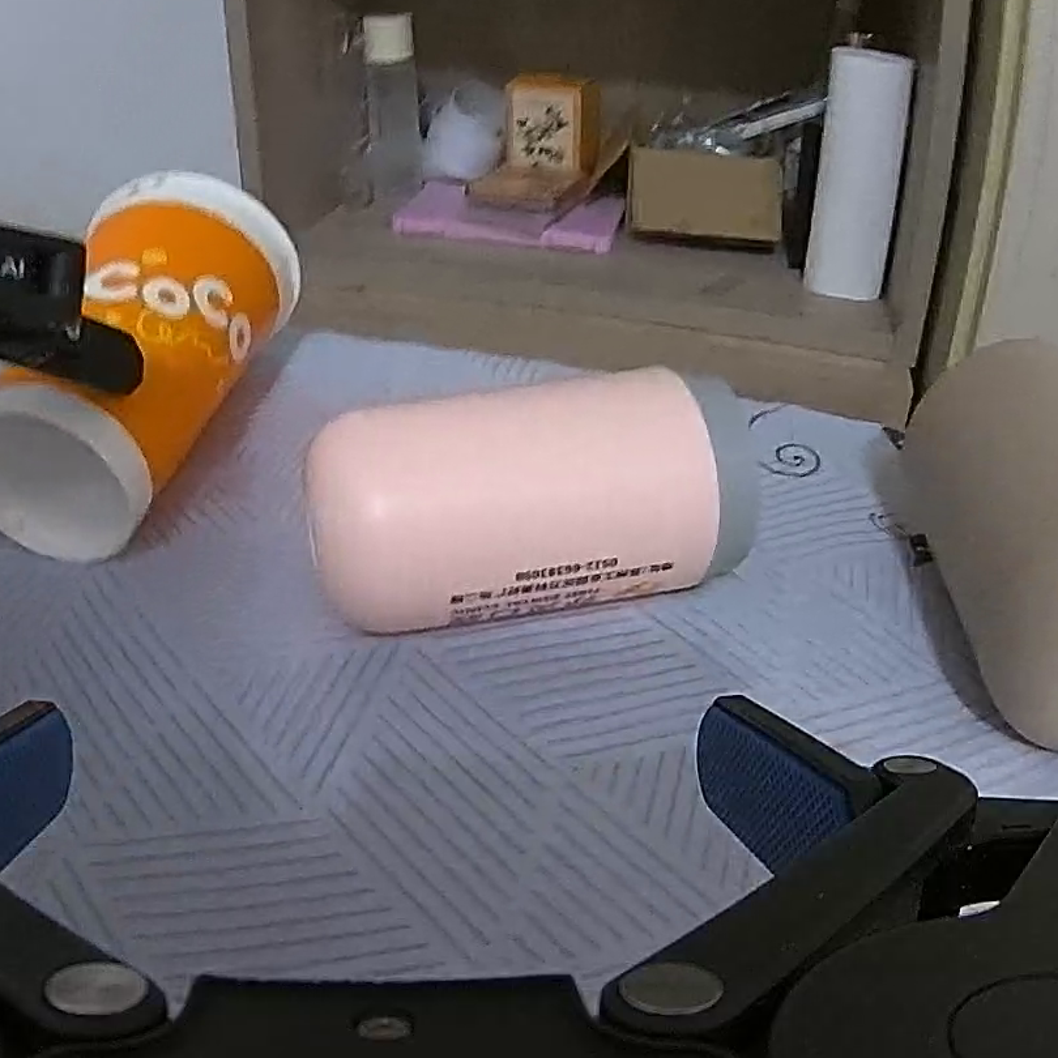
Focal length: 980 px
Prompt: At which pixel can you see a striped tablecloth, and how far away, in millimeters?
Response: (264, 734), 240 millimeters

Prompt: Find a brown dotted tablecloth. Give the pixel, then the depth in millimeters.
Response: not in the image

